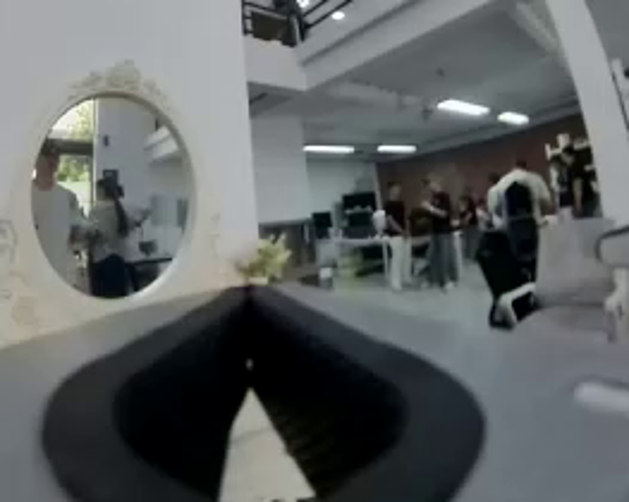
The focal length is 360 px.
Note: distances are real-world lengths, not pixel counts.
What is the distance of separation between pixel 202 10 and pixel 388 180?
495.7cm

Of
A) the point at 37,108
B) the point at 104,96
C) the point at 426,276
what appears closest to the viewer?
the point at 37,108

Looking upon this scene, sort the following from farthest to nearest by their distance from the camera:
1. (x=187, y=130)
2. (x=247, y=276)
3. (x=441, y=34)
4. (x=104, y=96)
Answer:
(x=441, y=34)
(x=247, y=276)
(x=187, y=130)
(x=104, y=96)

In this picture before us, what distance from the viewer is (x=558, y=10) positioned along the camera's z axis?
62.24 inches

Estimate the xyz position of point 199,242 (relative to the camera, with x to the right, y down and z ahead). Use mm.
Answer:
(-304, -12, 966)

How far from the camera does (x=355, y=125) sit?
4.81 metres

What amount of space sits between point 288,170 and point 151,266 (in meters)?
3.81

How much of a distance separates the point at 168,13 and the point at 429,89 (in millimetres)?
3981

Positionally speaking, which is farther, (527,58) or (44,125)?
(527,58)

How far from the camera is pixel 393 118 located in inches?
187.53

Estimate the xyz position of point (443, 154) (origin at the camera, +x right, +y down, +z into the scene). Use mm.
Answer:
(2053, -1401, 5585)

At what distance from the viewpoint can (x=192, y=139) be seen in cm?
93.5

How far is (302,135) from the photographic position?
471.0 centimetres

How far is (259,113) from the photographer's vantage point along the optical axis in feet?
12.76

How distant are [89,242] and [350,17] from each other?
2.67m

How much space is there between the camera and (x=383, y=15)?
2.33 m

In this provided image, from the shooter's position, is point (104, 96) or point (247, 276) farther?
point (247, 276)

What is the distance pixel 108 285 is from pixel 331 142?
14.370 feet

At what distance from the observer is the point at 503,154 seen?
5.49m

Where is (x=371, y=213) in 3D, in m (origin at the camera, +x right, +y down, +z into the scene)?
(0.819, -0.505, 5.314)

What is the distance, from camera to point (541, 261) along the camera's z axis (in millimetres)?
1910

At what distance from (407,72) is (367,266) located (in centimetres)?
304.4
